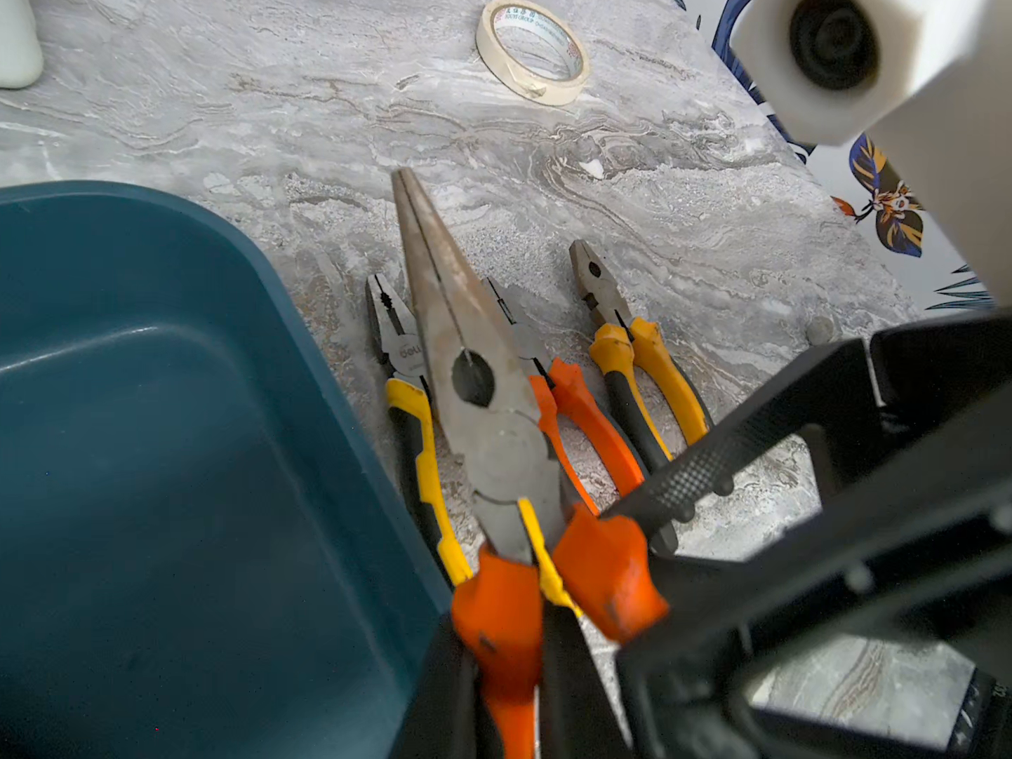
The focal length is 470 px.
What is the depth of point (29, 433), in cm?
16.3
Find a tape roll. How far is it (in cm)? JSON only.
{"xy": [515, 31], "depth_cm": 38.9}
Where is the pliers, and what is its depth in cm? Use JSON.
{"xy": [627, 340], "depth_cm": 26.8}
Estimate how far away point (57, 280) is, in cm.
15.9
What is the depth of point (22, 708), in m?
0.14
